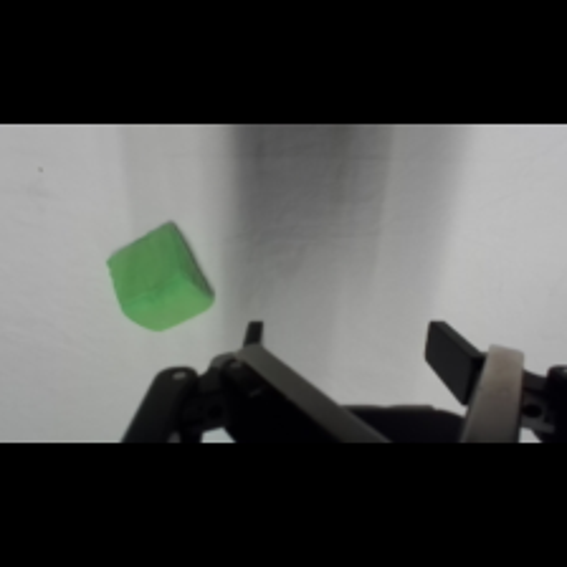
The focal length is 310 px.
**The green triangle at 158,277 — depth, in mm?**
289 mm

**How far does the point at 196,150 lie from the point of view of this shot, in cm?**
30.2 cm

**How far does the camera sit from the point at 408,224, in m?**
0.344 m

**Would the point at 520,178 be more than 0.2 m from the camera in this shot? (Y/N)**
Y

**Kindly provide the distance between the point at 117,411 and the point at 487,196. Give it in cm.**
51.4 cm

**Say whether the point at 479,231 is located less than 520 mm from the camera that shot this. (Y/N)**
Y

